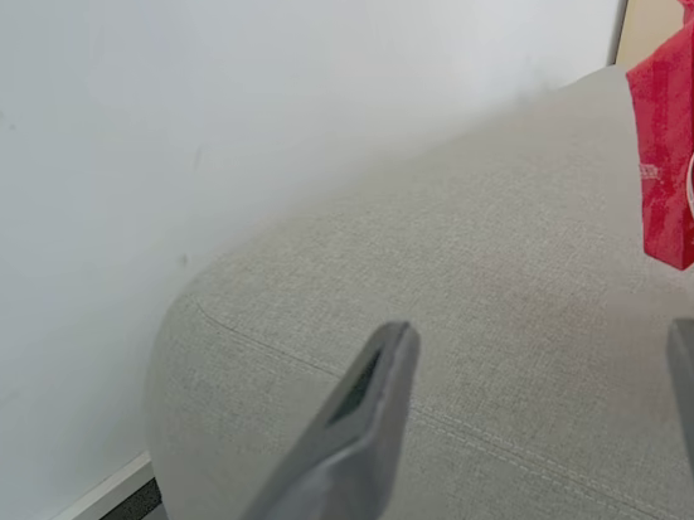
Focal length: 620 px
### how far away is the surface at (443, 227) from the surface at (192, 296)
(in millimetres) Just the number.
194

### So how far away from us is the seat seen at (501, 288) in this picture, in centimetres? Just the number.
43.0

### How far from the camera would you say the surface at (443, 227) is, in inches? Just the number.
19.9

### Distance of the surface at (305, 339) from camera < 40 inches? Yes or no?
yes

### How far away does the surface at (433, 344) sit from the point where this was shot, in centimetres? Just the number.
40.2

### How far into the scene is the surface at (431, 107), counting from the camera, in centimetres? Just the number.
89.9

